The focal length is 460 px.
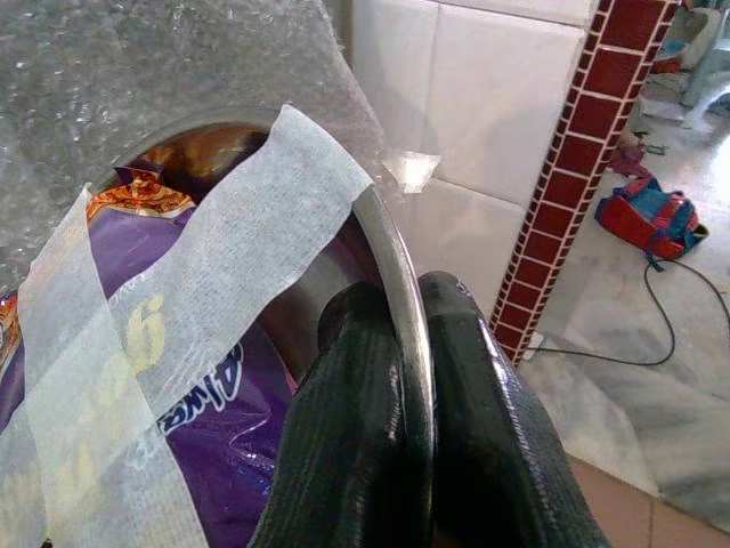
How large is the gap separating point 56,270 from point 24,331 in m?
0.020

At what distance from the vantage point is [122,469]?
98mm

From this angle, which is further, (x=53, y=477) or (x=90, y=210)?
(x=90, y=210)

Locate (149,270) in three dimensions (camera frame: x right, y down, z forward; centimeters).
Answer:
(-5.2, 0.0, 11.3)

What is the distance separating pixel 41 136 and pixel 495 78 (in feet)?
1.695

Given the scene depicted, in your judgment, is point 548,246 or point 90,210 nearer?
point 90,210

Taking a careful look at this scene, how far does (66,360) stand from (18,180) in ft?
0.358

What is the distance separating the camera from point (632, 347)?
1.090 metres

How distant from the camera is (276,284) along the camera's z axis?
89 millimetres

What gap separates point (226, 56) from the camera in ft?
0.798

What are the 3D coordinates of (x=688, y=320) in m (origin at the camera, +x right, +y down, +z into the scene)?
(0.809, 0.122, 1.162)

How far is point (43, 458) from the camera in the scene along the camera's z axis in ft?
0.373

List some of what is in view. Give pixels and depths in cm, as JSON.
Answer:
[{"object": "round steel bowl", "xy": [390, 234], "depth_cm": 8.1}]

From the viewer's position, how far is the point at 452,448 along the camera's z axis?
0.061 meters

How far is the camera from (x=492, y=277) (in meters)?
0.751

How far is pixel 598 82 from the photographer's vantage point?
20.25 inches

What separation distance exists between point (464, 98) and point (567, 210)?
0.657ft

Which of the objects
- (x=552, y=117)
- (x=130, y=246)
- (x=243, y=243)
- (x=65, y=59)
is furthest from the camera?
(x=552, y=117)
